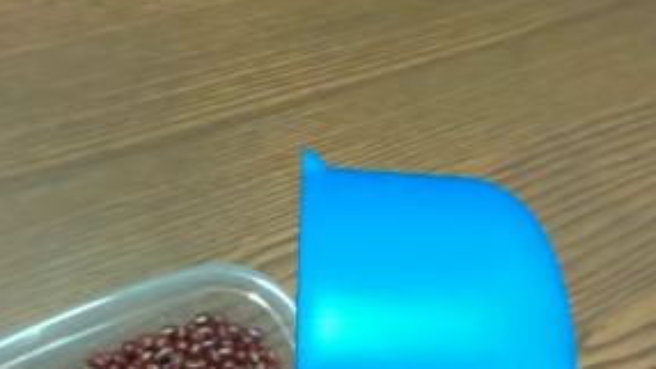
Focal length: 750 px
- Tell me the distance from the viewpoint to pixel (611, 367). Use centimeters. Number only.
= 41.1
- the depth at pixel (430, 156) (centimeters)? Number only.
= 46.1
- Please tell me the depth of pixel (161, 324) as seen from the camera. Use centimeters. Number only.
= 31.7
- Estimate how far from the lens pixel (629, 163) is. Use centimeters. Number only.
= 49.8
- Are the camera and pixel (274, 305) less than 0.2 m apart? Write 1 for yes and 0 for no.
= 0
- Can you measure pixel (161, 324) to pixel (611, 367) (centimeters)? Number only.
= 25.3
